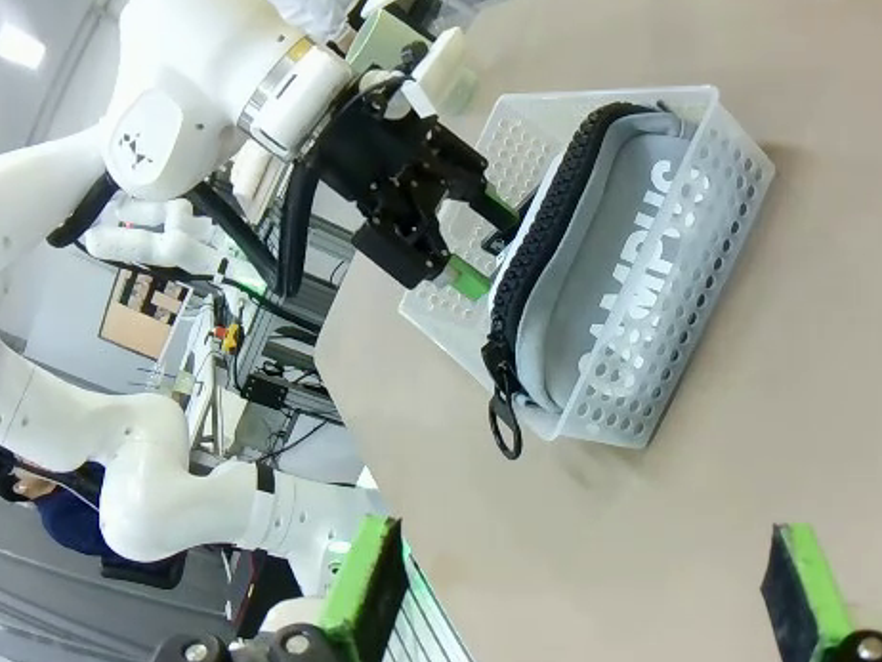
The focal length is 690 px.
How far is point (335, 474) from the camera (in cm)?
257.2
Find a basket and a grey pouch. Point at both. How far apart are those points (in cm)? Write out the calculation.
Basket: pixel (697, 214), depth ≈ 37.3 cm
Grey pouch: pixel (556, 271), depth ≈ 39.0 cm
Offset across the image ≈ 8.4 cm
Depth offset = 39.0 - 37.3 = 1.7 cm
Total distance = sqrt(offset across the image^2 + depth offset^2) = sqrt(8.4^2 + 1.7^2) = 8.6 cm
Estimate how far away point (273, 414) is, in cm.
255.3
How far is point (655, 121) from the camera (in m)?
0.393
